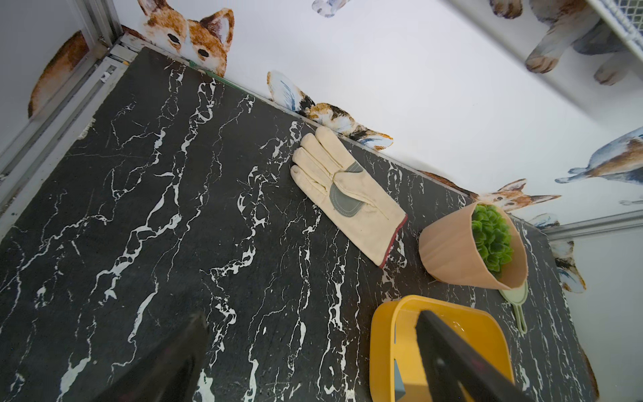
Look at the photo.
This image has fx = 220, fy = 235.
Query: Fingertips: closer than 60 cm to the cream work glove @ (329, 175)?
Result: yes
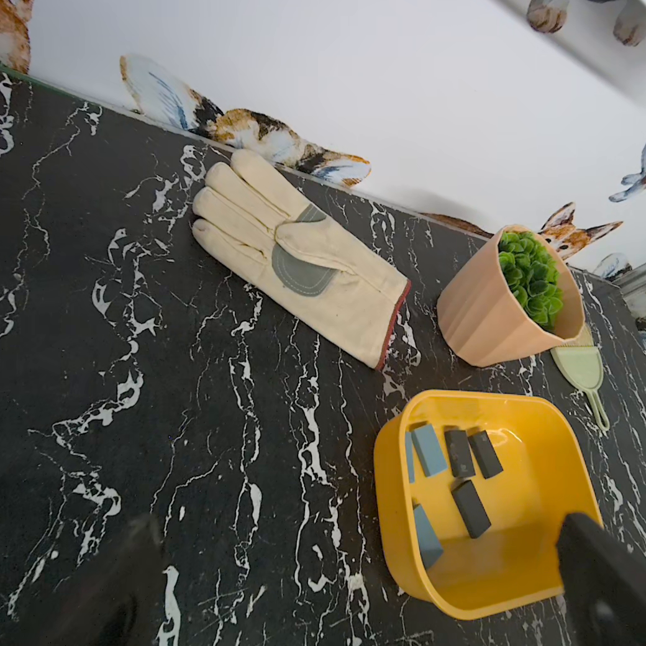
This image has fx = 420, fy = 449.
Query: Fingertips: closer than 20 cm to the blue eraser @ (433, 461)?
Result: no
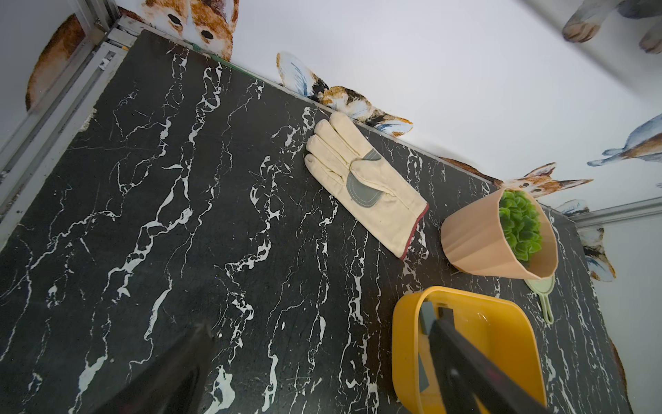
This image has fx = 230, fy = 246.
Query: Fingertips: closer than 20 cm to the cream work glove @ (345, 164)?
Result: no
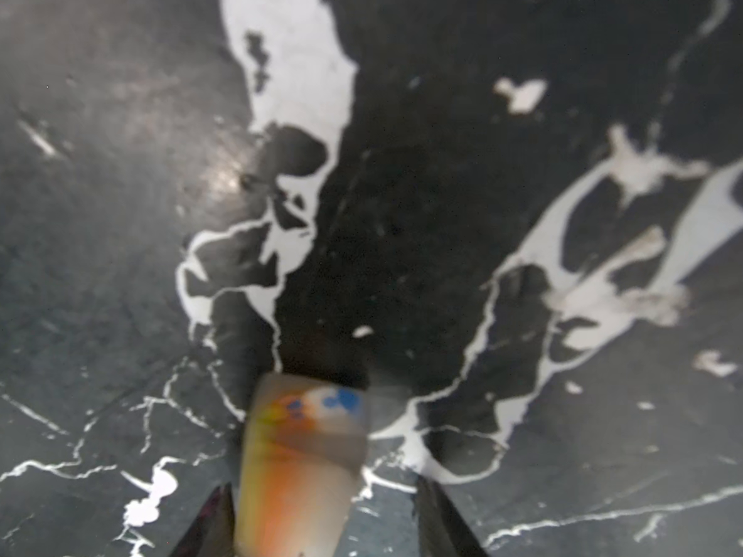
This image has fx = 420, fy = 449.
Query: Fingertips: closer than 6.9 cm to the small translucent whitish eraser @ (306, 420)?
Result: yes
